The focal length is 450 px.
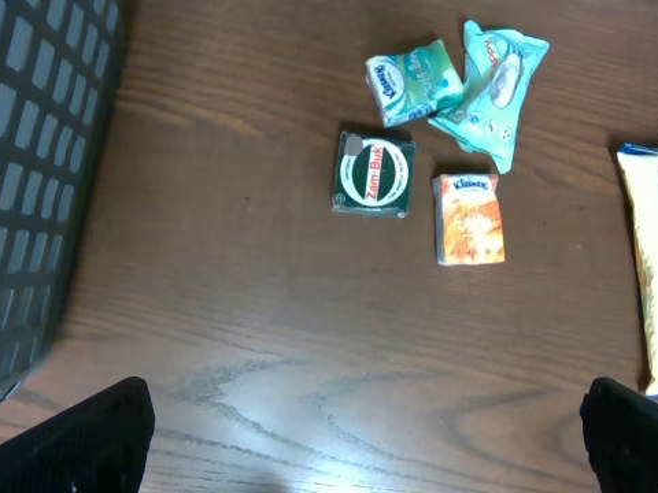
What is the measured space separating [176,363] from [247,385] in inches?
2.38

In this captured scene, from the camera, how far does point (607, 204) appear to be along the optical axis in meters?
0.384

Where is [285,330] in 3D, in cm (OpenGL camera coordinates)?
(-3.5, -7.0, -37.4)

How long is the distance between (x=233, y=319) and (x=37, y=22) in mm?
233

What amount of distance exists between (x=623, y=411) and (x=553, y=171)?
0.357m

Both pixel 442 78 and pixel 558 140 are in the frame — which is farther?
pixel 558 140

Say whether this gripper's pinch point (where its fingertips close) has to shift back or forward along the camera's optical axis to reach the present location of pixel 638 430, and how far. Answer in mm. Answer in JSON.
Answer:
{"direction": "back", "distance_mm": 23}

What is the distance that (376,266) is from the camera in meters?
0.379

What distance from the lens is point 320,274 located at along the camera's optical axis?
37.8 cm

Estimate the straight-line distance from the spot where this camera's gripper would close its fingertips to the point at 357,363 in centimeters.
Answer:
28.6

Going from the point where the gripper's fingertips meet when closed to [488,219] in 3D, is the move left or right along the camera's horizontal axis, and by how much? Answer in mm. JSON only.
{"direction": "right", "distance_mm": 123}

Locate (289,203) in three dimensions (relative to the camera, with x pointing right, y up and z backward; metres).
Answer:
(-0.032, 0.037, -0.381)

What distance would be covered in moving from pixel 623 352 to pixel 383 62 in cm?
32.8

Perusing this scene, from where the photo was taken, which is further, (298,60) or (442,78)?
(298,60)

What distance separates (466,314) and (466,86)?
19.3cm

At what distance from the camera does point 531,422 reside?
370 millimetres

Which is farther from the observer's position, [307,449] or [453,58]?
[453,58]

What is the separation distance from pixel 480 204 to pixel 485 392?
161 mm

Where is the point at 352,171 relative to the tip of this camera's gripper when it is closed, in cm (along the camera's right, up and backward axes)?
(1.3, 9.4, -26.4)

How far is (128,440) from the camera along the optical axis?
9.0 cm

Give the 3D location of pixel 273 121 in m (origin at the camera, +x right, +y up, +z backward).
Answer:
(-0.047, 0.107, -0.386)

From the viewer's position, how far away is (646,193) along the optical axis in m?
0.366

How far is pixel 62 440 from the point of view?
7.2 cm

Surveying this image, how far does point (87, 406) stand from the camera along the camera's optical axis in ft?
0.266

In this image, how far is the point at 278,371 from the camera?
1.221ft
